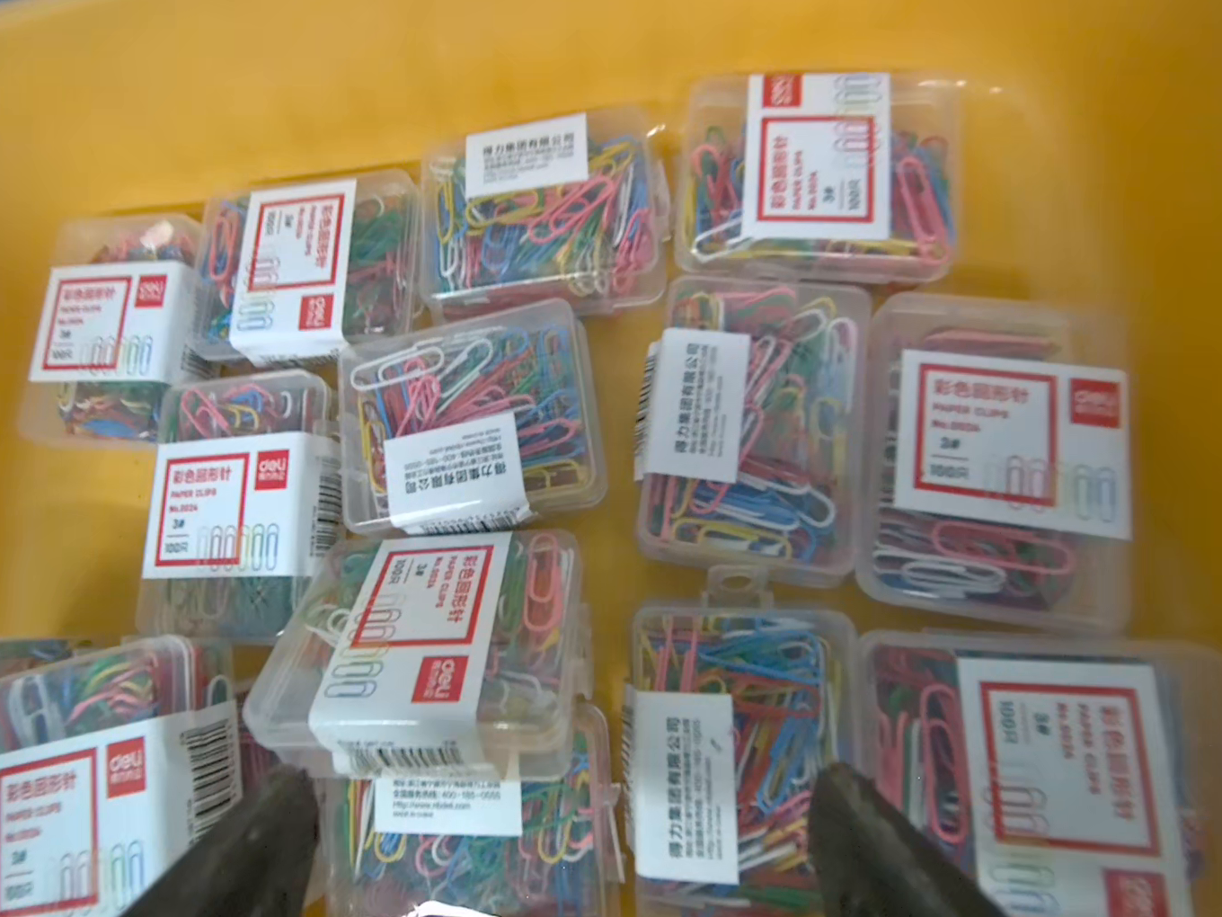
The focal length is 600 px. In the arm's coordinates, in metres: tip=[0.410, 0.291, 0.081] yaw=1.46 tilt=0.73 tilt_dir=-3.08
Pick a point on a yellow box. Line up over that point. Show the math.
Yellow box: at (1193, 65)
Where the gripper would land: (595, 740)
Error right in the image: about 0.132 m
Error up in the image: about 0.133 m
Image right, in the arm's axes = (cos(yaw), sin(yaw)) = (cos(1.46), sin(1.46)) = (0.111, 0.994)
Image up, in the arm's axes = (-sin(yaw), cos(yaw)) = (-0.994, 0.111)
Move = error right * image right + error up * image up = 0.132 * (0.111, 0.994) + 0.133 * (-0.994, 0.111) = (-0.118, 0.146) m
Target = tip + move = (0.410, 0.291) + (-0.118, 0.146) = (0.292, 0.437) m
Distance to move = sqrt((-0.118)^2 + 0.146^2) = 0.188 m
Lined up before the move (within 0.02 m)? 0.188 >= 0.02, so no
